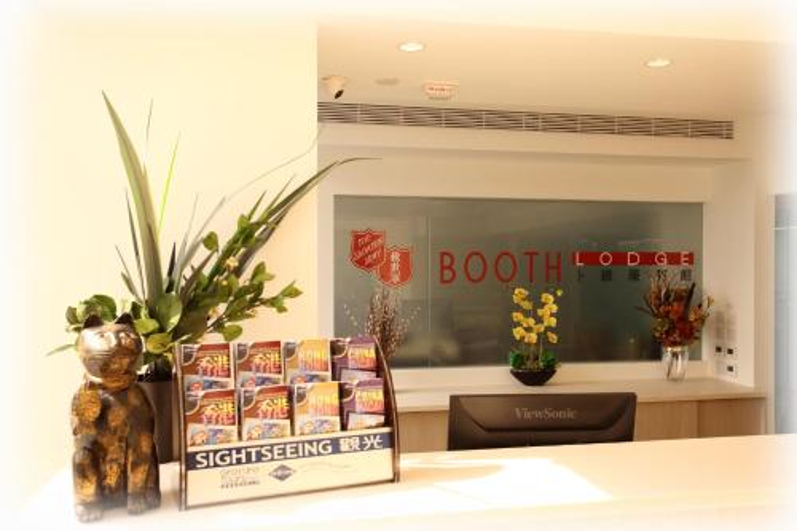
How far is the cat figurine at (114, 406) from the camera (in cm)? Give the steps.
Edge pixels: (95, 315), (112, 508)
Real span ≈ 35.8 cm
Apparent span = √((112 - 95)² + (508 - 315)²) = 194 px
Focal length ≈ 710 px
Distance = focal length × real span / apparent span = 710 × 35.8 / 194 = 131.0 cm
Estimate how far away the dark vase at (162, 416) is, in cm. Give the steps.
Edge pixels: (157, 380), (176, 460)
Real span ≈ 18.6 cm
Apparent span = √((176 - 157)² + (460 - 380)²) = 82 px
Distance = focal length × real span / apparent span = 710 × 18.6 / 82 = 161.0 cm
